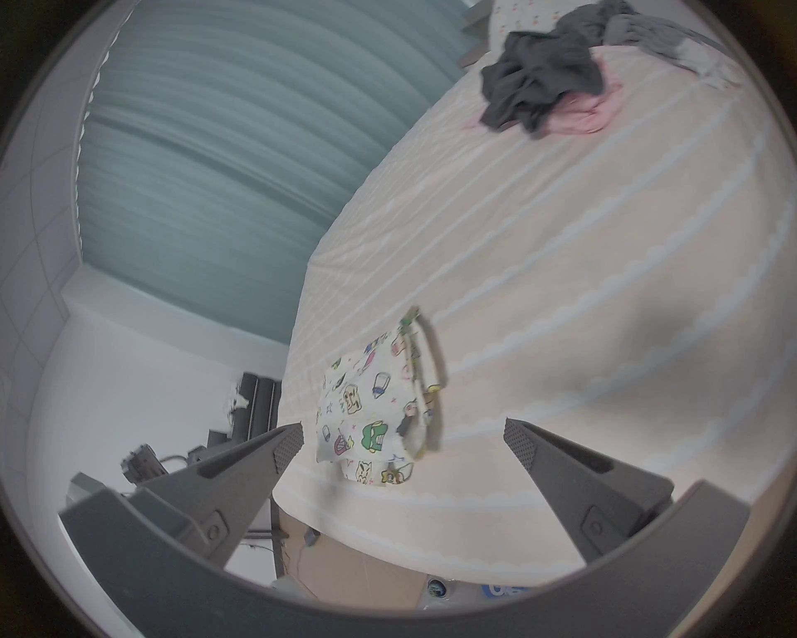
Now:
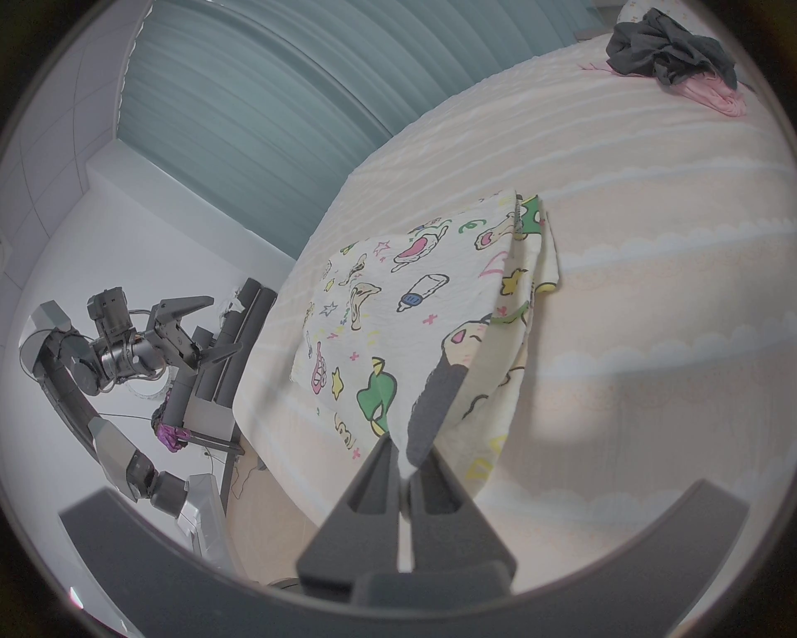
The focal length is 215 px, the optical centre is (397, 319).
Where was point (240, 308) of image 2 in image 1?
[245, 403]
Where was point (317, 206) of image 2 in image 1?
[287, 291]
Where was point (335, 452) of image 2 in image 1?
[367, 500]
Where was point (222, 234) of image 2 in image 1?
[207, 339]
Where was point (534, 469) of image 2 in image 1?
[452, 481]
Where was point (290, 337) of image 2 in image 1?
[308, 431]
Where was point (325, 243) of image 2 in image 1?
[308, 342]
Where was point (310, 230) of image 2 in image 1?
[287, 313]
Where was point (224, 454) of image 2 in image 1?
[269, 541]
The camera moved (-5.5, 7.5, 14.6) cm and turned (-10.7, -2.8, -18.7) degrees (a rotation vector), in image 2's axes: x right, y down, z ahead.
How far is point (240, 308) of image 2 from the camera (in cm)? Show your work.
In image 1: (245, 403)
Lens distortion: too large to triangulate
Estimated depth: about 170.2 cm
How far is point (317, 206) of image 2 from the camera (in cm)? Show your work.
In image 1: (287, 291)
Lens distortion: too large to triangulate
Estimated depth: about 161.3 cm
